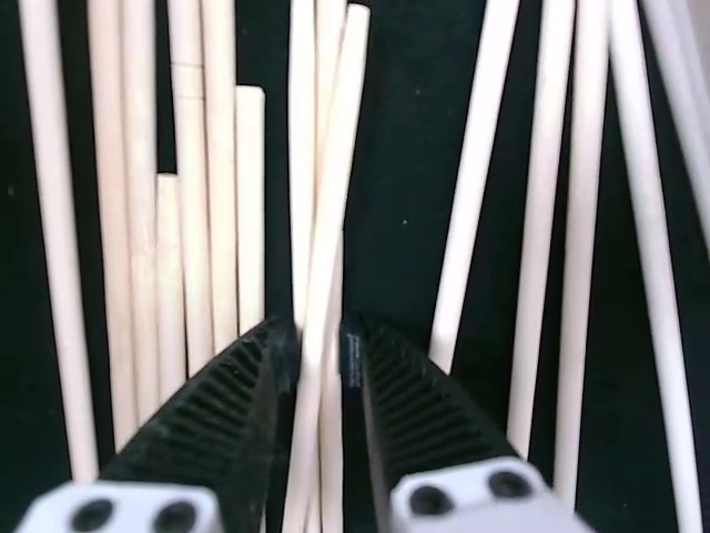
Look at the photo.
How do the point at (375, 228) and the point at (163, 440) compare, which is closer to the camera?
a) the point at (163, 440)
b) the point at (375, 228)
Answer: a) the point at (163, 440)
Where along the depth axis is the point at (287, 463), counting from the camera?
a) 6.3 centimeters
b) 13.6 centimeters
Answer: b) 13.6 centimeters
What's the depth to the point at (438, 504)?
a) 4.4 centimeters
b) 7.5 centimeters
Answer: b) 7.5 centimeters
Give me the direct distance from the point at (646, 31) to the point at (287, 463).
a) 13.1 centimeters
b) 22.8 centimeters
Answer: a) 13.1 centimeters
